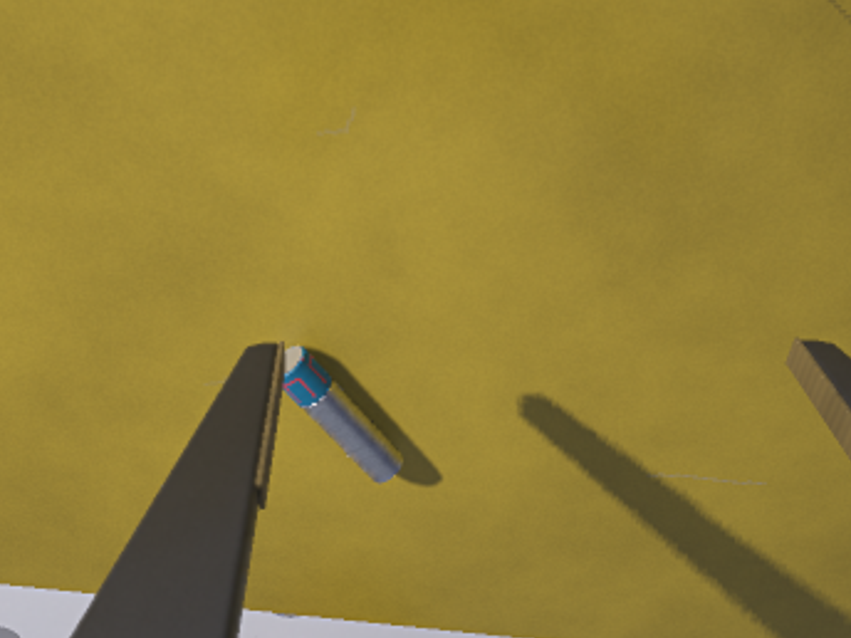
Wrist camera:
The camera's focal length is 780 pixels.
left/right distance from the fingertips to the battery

4cm left

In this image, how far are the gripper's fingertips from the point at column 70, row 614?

20cm

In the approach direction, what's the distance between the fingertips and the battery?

3cm

